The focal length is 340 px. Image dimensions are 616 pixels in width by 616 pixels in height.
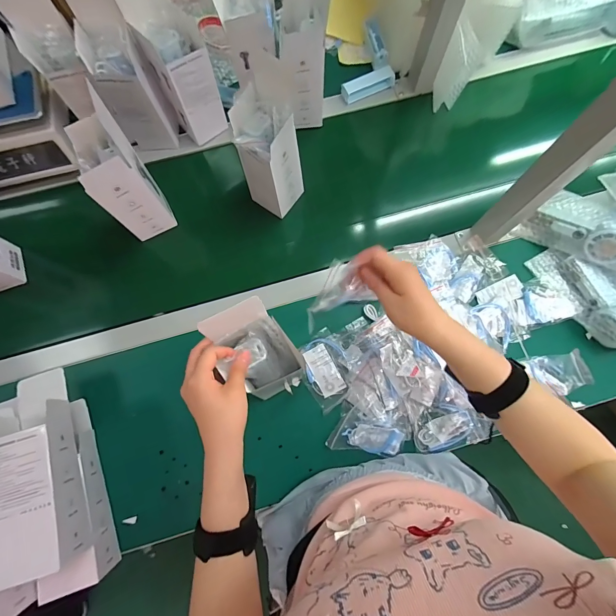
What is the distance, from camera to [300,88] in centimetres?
57.0

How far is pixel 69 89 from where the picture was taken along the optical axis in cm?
51.8

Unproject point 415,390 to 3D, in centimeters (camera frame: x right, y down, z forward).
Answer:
(16.3, 12.6, 51.5)

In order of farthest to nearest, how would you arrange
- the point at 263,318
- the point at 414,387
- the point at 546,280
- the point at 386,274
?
the point at 546,280, the point at 414,387, the point at 263,318, the point at 386,274

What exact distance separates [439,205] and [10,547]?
3.964 feet

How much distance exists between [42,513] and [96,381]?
213mm

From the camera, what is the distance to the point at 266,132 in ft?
1.575

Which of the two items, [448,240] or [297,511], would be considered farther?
[448,240]

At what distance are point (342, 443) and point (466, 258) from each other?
37.1 cm

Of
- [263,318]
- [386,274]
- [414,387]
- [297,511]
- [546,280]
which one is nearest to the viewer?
[386,274]

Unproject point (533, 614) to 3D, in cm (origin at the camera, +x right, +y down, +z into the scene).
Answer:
(11.7, 15.9, 17.6)

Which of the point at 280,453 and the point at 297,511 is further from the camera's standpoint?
the point at 280,453

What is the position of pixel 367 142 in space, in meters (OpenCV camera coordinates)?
(0.160, -0.443, 0.908)

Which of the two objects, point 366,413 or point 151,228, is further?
point 151,228

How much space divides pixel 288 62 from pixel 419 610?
25.74 inches

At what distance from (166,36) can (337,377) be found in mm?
579

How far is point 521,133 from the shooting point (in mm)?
1072

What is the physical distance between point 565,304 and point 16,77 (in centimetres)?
98.0

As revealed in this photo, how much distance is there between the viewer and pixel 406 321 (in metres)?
0.351

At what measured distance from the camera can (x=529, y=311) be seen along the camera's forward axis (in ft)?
1.855

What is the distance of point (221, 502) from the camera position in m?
0.325

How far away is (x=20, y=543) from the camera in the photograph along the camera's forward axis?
382mm

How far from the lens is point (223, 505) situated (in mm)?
324
